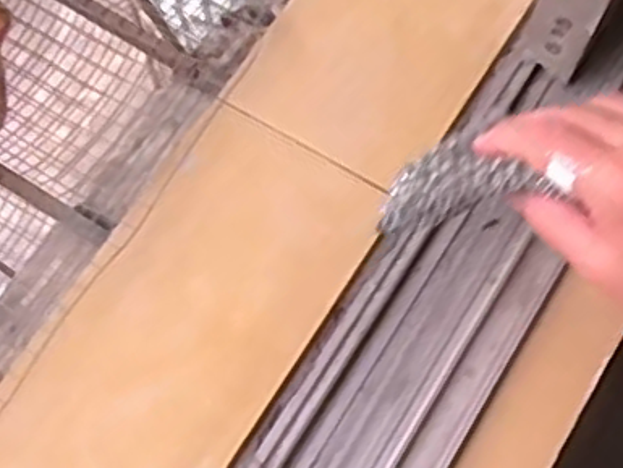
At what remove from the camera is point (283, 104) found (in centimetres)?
49.4

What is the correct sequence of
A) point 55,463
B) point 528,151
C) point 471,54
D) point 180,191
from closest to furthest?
point 528,151 → point 55,463 → point 180,191 → point 471,54

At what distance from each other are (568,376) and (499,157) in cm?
11.7

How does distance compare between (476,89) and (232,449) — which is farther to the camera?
(476,89)

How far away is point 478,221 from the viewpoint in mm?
473

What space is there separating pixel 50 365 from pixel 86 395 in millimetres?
22

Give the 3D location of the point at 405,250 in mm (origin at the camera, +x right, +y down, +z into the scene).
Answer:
(48, 9, 469)

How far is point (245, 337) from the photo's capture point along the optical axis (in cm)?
44.4

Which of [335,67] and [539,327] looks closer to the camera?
[539,327]

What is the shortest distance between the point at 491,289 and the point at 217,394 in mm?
148

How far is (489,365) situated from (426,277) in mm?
55

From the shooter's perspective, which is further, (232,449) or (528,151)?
(232,449)

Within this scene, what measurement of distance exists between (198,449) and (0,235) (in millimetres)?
163

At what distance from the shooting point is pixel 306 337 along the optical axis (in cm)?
45.0

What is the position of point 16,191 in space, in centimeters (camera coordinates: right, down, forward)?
(-16.0, -2.3, 50.1)

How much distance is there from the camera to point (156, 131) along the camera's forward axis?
52.0 centimetres

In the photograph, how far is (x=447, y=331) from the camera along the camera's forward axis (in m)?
0.455

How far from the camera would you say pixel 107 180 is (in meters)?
0.504

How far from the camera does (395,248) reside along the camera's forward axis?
0.469 metres

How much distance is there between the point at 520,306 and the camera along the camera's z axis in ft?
1.504

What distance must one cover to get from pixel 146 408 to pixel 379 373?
4.51 inches

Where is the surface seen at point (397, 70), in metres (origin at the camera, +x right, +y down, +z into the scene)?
(0.047, -0.089, 0.502)

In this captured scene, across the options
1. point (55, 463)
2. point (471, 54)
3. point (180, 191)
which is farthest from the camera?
point (471, 54)
